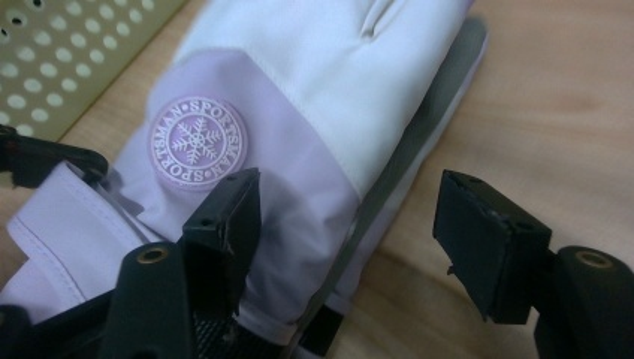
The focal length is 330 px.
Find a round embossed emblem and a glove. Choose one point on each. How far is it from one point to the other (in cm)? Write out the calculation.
Round embossed emblem: pixel (196, 133), depth: about 9.8 cm
Glove: pixel (287, 94), depth: about 10.0 cm
Difference across the image: about 3.0 cm
Depth difference = 10.0 - 9.8 = 0.2 cm
Straight-line distance = sqrt(difference across the image^2 + depth difference^2) = sqrt(3.0^2 + 0.2^2) = 3.0 cm
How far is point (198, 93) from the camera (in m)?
0.099
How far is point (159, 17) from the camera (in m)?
0.273
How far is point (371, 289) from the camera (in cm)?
13.0
